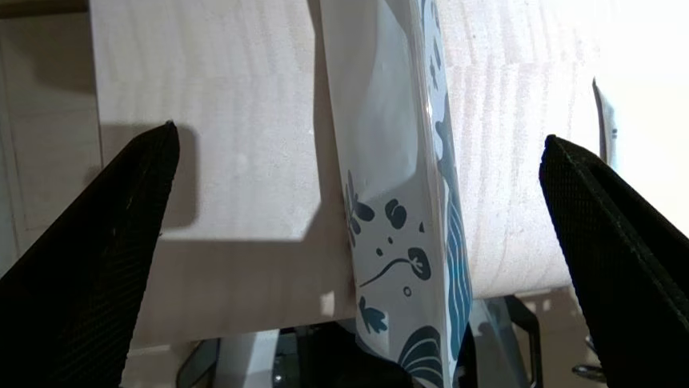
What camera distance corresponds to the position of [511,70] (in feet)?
0.879

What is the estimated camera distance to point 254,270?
0.244 meters

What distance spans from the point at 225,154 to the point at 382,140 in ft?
0.270

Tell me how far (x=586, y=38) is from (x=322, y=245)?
17.7cm

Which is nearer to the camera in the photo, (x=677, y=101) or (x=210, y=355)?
(x=677, y=101)

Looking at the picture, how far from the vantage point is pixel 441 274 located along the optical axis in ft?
0.588

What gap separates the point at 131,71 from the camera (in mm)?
221

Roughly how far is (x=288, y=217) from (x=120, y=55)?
0.340ft

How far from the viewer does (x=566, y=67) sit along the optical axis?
0.905 ft

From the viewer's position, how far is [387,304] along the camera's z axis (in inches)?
8.14

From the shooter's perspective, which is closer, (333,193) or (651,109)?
(333,193)

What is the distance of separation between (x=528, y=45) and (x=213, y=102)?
0.163 m

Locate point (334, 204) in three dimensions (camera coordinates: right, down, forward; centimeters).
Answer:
(-0.4, 0.5, 25.0)

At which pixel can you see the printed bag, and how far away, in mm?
(394, 134), 183 mm

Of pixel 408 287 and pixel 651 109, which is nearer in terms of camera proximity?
pixel 408 287

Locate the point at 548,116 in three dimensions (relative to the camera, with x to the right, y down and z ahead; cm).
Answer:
(10.7, -4.1, 27.5)

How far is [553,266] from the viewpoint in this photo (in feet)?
0.935

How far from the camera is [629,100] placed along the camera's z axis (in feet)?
0.941
